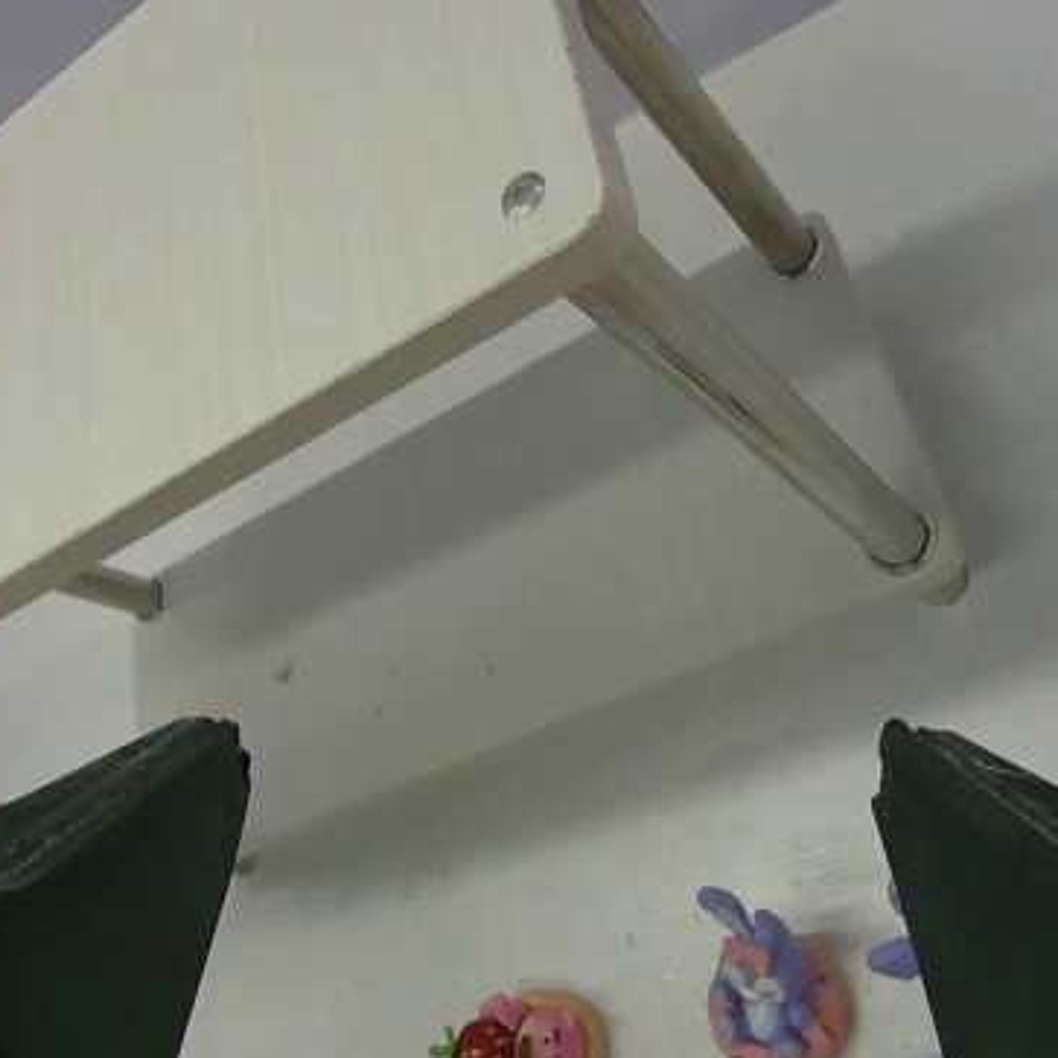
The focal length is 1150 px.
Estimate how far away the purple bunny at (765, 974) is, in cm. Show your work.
Physical size ≈ 4.4 cm
Opposite edges: (715, 981), (813, 968)
Size in the image = √((813 - 715)² + (981 - 968)²) = 99 px
Depth = focal length × physical size / size in the image = 1150 × 4.4 / 99 = 51.1 cm
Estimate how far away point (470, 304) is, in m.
0.262
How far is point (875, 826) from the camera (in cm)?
11.7
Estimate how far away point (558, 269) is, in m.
0.257
